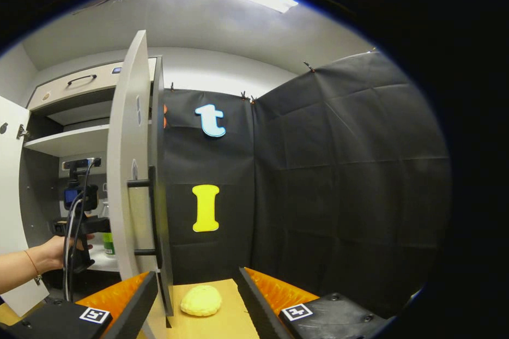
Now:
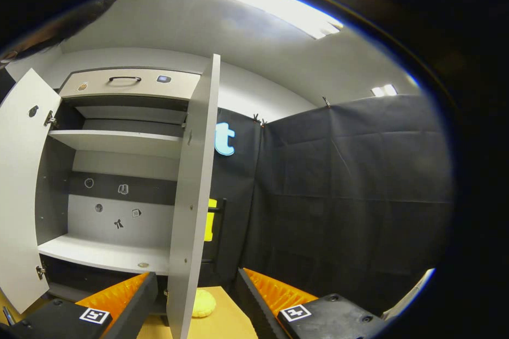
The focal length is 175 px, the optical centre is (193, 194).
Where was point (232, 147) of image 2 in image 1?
[223, 128]
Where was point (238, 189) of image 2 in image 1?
[238, 170]
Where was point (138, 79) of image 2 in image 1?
[93, 76]
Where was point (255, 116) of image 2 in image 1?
[243, 94]
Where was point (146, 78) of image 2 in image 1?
[102, 73]
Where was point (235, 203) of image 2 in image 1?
[237, 186]
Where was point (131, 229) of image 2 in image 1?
hidden
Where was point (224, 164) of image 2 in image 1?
[217, 146]
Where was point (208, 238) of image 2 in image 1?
[212, 227]
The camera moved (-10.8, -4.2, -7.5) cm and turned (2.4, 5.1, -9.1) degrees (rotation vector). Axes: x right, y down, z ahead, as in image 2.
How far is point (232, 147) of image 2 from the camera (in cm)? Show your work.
Match in image 1: (223, 128)
Lens distortion: too large to triangulate
Estimated depth ≈ 120.5 cm
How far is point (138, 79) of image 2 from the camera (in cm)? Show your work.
Match in image 1: (93, 76)
Lens distortion: too large to triangulate
Estimated depth ≈ 44.8 cm
